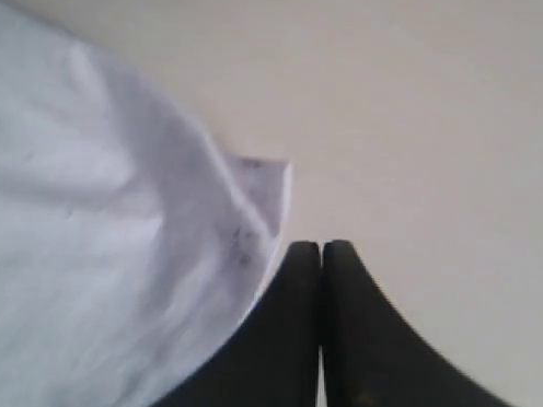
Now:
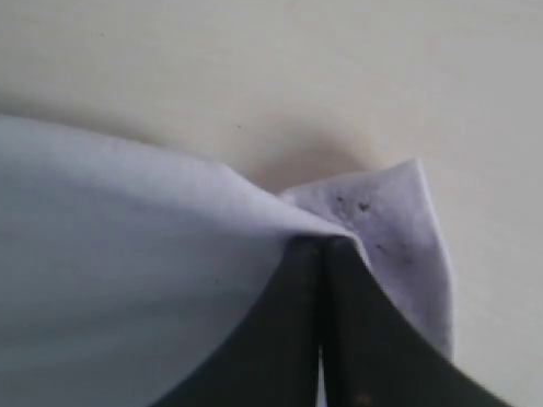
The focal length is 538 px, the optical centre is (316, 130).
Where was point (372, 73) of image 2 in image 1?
[336, 107]
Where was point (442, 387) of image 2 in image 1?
on the gripper
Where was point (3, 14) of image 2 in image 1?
[192, 34]
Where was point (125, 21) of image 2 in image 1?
[241, 53]
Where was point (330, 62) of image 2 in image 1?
[320, 97]
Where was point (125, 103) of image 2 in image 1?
[234, 85]
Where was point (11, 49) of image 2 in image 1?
[192, 49]
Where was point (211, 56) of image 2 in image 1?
[273, 78]
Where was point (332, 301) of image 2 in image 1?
on the gripper
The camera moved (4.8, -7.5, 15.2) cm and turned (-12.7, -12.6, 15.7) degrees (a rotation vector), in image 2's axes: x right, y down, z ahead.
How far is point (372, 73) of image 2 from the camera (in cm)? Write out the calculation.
Same point in image 1: (336, 107)
Lens distortion: small
With the camera's turn undone = (336, 107) rotated by (12.7, 12.6, -15.7) degrees = (435, -39)
Disparity in y = -39 - 73 = -112 px
Pixels from centre = -39 - 130 = -169 px
Depth = (focal length * move down - pixels from centre * move ahead) / disparity = (538 * (-7.5) - (-169) * 15.2) / (-112) = (-4035 - (-2568.8)) / (-112) = -1466.2 / (-112) = 13.1 cm
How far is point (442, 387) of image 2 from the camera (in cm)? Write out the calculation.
Same point in image 1: it moves with the camera, so can't triangulate
Depth by eye ≈ 6.6 cm
